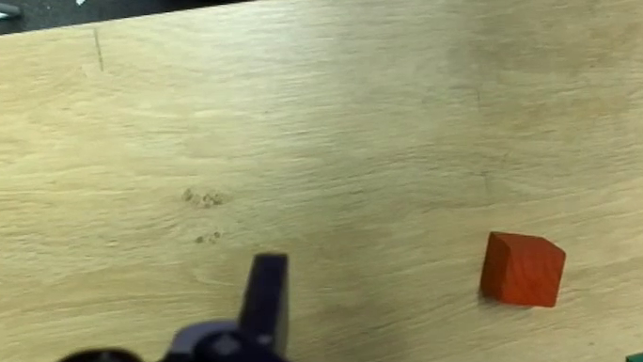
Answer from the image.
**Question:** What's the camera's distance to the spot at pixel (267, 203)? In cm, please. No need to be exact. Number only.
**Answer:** 45

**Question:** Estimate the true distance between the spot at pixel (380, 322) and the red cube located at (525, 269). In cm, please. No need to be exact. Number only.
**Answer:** 11

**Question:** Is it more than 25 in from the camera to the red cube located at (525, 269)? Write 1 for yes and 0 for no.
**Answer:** 0

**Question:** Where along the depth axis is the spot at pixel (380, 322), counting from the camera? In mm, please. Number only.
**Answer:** 479

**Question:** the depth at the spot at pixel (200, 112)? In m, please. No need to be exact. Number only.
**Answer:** 0.44

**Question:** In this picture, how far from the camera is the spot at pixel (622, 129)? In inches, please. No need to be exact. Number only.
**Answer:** 19

